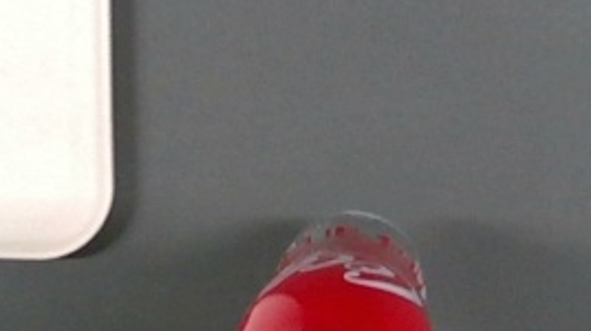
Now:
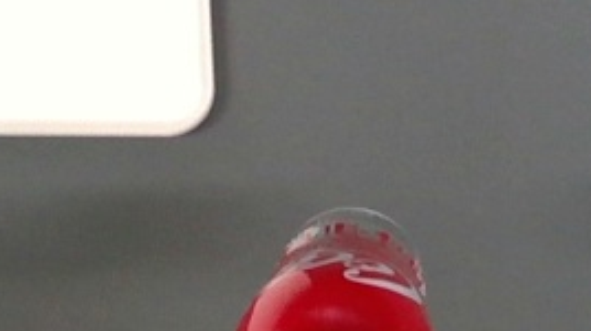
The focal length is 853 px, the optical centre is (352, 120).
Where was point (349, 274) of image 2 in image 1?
moved
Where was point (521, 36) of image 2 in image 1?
[564, 123]
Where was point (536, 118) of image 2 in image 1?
[586, 243]
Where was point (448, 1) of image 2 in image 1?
[458, 70]
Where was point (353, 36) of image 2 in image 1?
[320, 120]
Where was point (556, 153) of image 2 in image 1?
out of view
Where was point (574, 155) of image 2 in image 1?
out of view
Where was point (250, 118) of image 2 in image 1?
[168, 236]
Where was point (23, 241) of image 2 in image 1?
out of view
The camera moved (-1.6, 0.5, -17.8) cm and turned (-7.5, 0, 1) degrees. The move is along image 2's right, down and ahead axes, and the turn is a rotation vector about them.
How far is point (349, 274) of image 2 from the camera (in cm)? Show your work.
Match in image 1: it moved, so can't triangulate
Depth ≈ 21.7 cm
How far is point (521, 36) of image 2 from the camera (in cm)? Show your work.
Match in image 1: (564, 123)
Lens distortion: small
Without the rotation = (564, 123) rotated by (7.5, 0, -1) degrees = (565, 7)
Disparity in x = 565 − 521 = 44 px
Pixels from centre = 565 − 352 = 213 px
Depth = (focal length × move right − pixels from centre × move ahead) ÷ disparity = (853 × (-1.6) − 213 × (-17.8)) ÷ 44 = (-1364.8 − (-3791.4)) ÷ 44 = 2426.6 ÷ 44 = 55.1 cm
